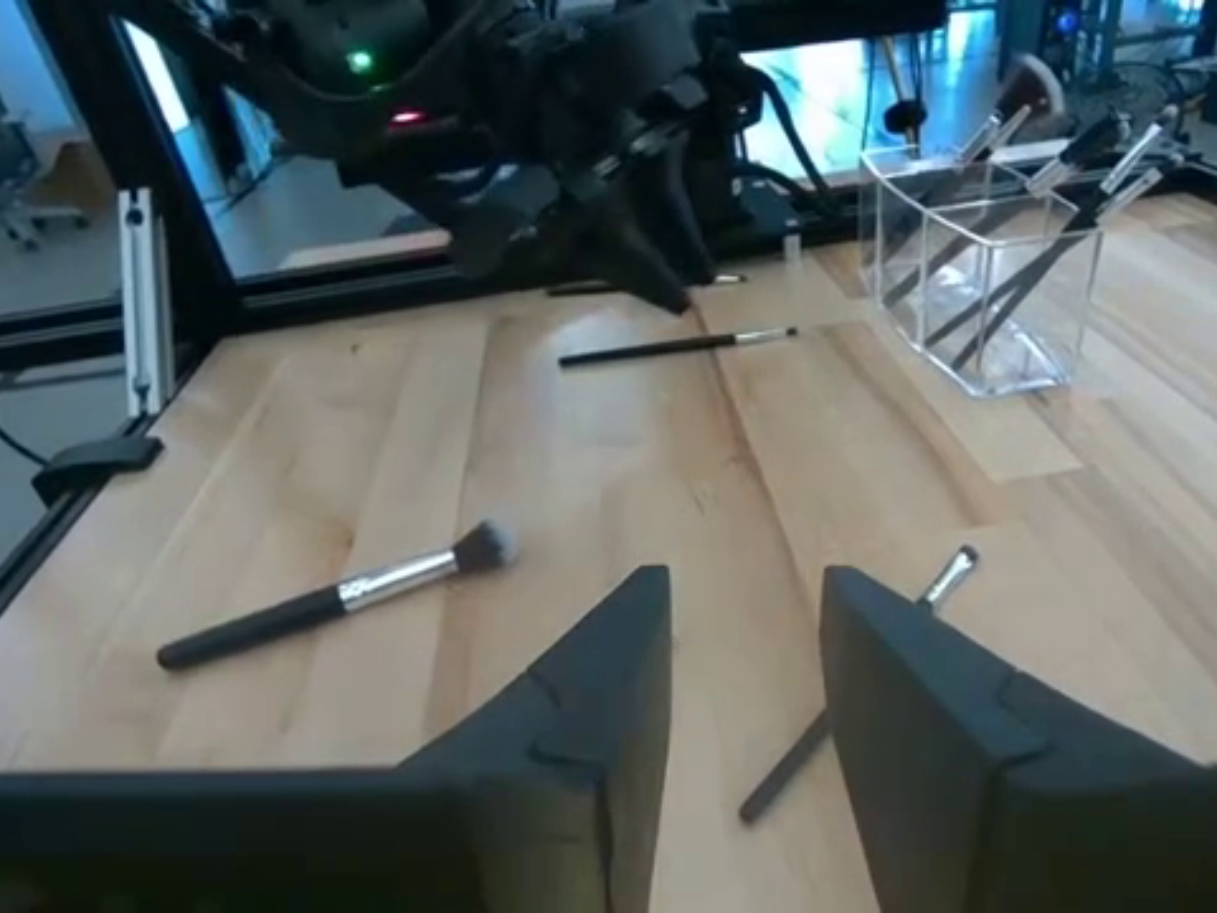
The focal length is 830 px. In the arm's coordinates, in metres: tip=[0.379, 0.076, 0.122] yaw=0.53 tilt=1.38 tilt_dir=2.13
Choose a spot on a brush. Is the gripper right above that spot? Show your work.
Brush: pixel (954, 574)
Where the gripper would land: below the picture
Offset right in the picture ≈ 0.077 m
Offset up in the picture ≈ 0.153 m
Picture right, in the arm's axes = (cos(yaw), sin(yaw)) = (cos(0.53), sin(0.53)) = (0.863, 0.506)
Picture up, in the arm's axes = (-sin(yaw), cos(yaw)) = (-0.506, 0.863)
Move = offset right * picture right + offset up * picture up = 0.077 * (0.863, 0.506) + 0.153 * (-0.506, 0.863) = (-0.011, 0.171) m
New position = tip + move = (0.379, 0.076) + (-0.011, 0.171) = (0.368, 0.247) m
Length of the move = sqrt((-0.011)^2 + 0.171^2) = 0.171 m
Lined up (within 0.02 m)? 0.171 >= 0.02, so no
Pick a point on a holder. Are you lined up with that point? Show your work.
Holder: pixel (985, 285)
Where the gripper would land: below the picture
Offset right in the picture ≈ 0.126 m
Offset up in the picture ≈ 0.291 m
Picture right, in the arm's axes = (cos(yaw), sin(yaw)) = (cos(0.53), sin(0.53)) = (0.863, 0.506)
Picture up, in the arm's axes = (-sin(yaw), cos(yaw)) = (-0.506, 0.863)
Move = offset right * picture right + offset up * picture up = 0.126 * (0.863, 0.506) + 0.291 * (-0.506, 0.863) = (-0.039, 0.315) m
New position = tip + move = (0.379, 0.076) + (-0.039, 0.315) = (0.340, 0.391) m
Length of the move = sqrt((-0.039)^2 + 0.315^2) = 0.317 m
Lined up (within 0.02 m)? 0.317 >= 0.02, so no
